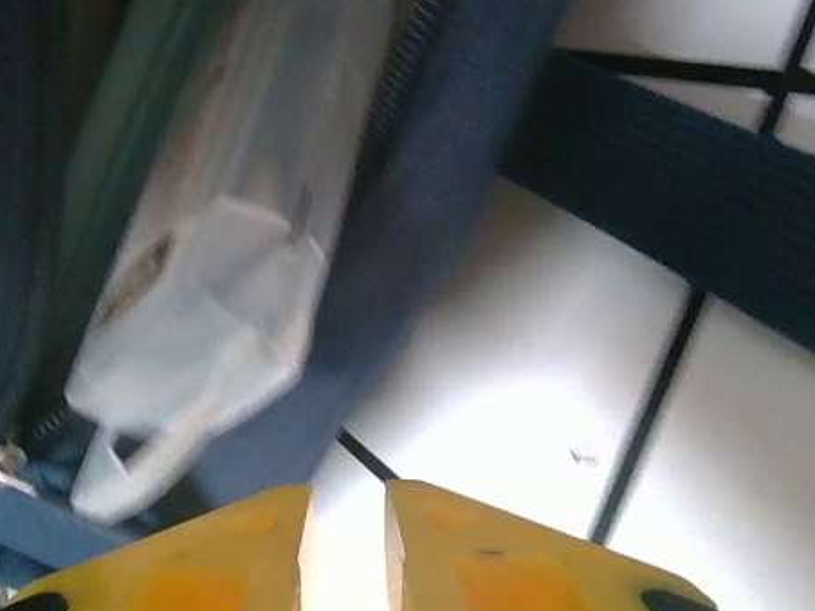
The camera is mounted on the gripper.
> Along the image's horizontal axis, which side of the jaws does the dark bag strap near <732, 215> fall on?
Right
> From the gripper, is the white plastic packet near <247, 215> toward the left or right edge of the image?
Left
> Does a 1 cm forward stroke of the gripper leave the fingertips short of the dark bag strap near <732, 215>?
Yes
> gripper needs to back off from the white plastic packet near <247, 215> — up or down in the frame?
Down
